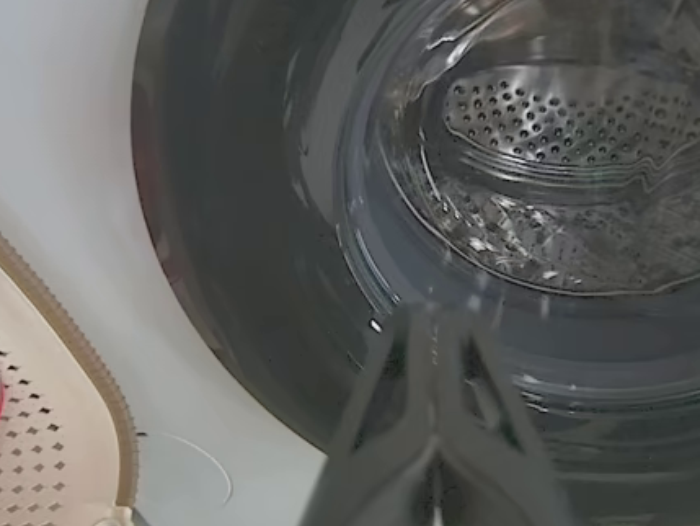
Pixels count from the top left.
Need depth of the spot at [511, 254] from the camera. 51 cm
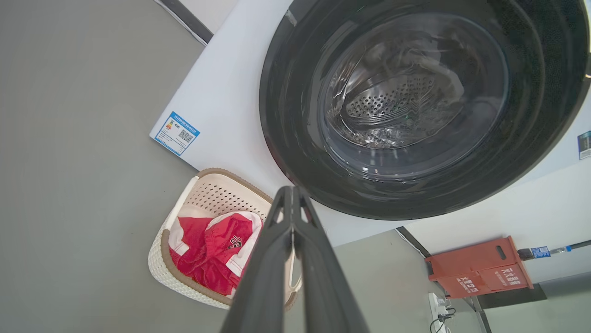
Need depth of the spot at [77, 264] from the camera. 35 cm
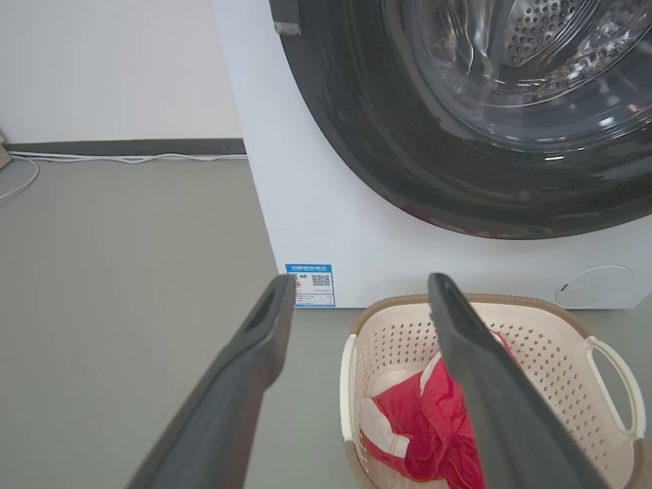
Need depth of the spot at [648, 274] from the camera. 41 cm
